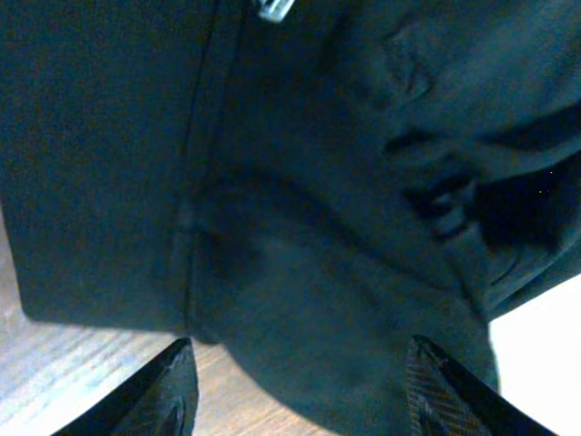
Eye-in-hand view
[request] Distance of the long black fabric garment at (301, 188) from the gripper fingertips in mm?
[reply] Approximately 89 mm
